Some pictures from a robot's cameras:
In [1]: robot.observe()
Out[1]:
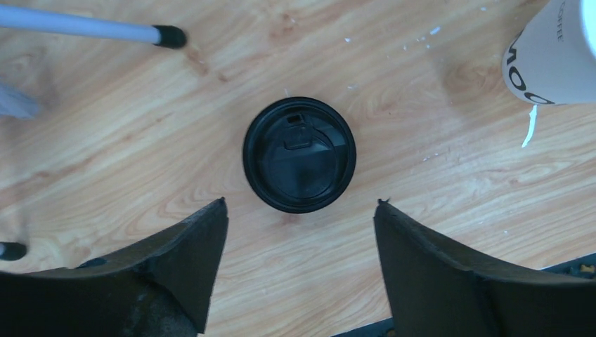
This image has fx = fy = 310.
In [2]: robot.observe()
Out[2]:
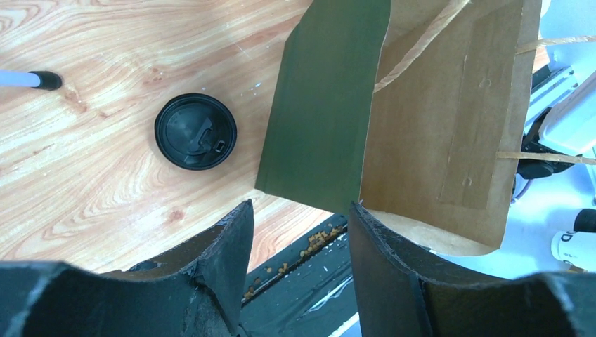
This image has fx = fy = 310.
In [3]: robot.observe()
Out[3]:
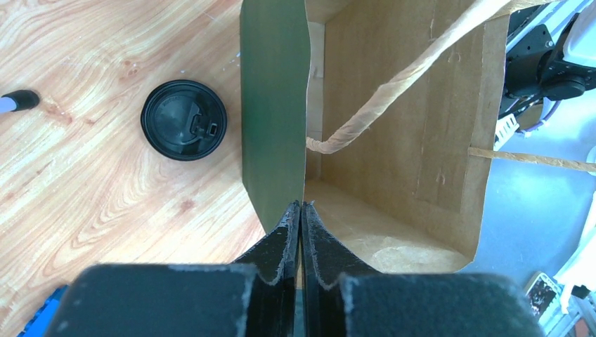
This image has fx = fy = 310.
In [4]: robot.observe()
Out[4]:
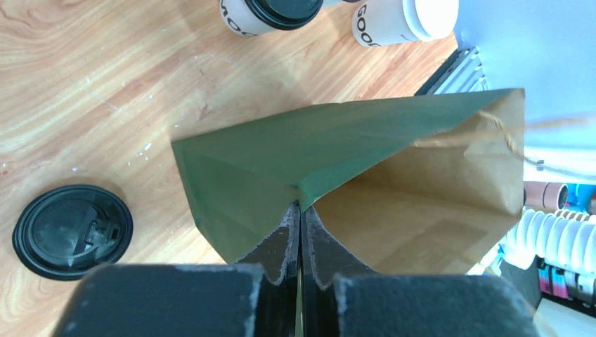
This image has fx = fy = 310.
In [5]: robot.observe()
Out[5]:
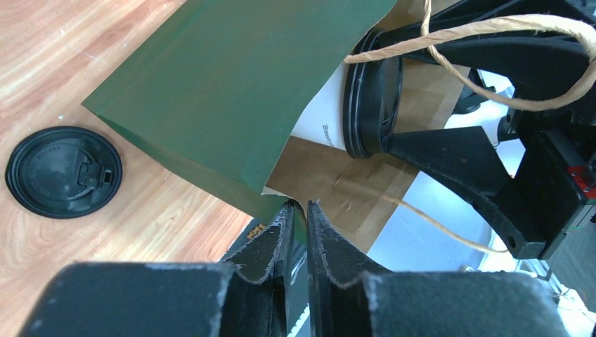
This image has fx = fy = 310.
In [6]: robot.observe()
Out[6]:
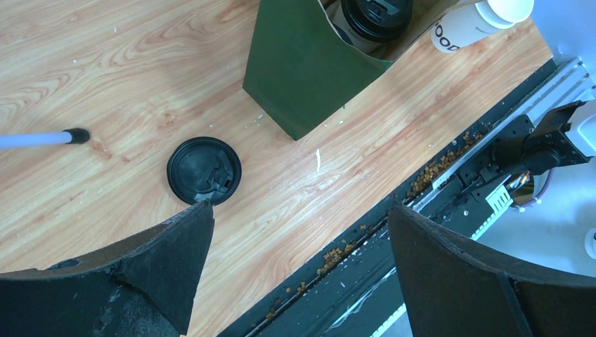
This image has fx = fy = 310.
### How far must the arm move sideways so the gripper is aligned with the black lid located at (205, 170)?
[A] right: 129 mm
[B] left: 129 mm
B

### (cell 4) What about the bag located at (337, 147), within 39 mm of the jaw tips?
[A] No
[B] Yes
A

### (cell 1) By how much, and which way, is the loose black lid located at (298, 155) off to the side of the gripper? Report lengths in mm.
Left: 3 mm

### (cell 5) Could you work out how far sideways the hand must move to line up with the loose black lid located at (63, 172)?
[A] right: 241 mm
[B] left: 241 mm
B

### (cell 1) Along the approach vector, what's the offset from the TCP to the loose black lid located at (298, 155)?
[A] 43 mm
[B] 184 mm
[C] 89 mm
C

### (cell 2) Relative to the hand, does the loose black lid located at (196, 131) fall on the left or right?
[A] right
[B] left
B

